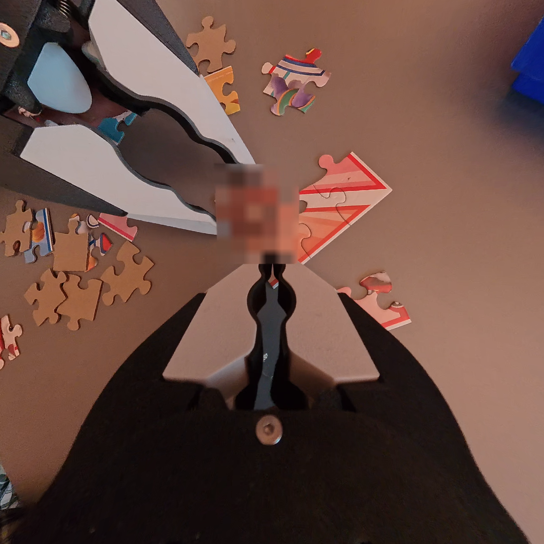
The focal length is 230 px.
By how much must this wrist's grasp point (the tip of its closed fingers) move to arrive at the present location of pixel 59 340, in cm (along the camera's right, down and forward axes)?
(-17.6, 7.2, 3.6)

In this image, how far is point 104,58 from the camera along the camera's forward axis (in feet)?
0.302

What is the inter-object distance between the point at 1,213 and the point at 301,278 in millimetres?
300

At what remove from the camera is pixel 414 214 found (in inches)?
5.52

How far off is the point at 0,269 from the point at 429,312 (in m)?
0.354

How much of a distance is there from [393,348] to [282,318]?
85 millimetres

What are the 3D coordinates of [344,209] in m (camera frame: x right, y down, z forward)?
(0.048, -0.041, 0.150)

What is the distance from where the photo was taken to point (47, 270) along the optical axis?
196 millimetres

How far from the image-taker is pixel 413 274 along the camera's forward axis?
0.137 meters

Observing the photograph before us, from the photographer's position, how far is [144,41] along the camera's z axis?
9.6 cm

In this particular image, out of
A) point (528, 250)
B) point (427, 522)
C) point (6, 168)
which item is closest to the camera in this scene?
point (427, 522)

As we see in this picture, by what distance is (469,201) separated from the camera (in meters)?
0.134

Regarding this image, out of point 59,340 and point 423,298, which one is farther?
point 59,340

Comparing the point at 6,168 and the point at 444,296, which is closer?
the point at 6,168

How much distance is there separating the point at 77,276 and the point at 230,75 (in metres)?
0.205

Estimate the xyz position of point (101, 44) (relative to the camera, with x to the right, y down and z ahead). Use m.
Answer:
(-0.067, -0.090, 0.090)

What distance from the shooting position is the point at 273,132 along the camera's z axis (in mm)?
167

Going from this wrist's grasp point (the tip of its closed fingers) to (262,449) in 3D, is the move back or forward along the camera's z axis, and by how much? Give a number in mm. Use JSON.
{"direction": "back", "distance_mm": 106}

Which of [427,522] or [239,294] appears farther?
[239,294]

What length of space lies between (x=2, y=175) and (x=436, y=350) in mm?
220

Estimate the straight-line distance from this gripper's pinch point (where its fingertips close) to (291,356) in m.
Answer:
0.092

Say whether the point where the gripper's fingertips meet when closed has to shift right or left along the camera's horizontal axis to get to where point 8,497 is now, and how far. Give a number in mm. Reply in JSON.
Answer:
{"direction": "left", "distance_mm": 224}

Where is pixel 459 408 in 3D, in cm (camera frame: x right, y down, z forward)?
(10.3, 7.5, 12.5)

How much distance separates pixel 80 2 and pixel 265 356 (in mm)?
181

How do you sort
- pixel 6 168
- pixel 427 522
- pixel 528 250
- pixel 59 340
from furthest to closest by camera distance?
pixel 59 340 > pixel 528 250 > pixel 6 168 > pixel 427 522

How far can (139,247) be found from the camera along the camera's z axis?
0.182 metres

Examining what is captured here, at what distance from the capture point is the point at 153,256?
178mm
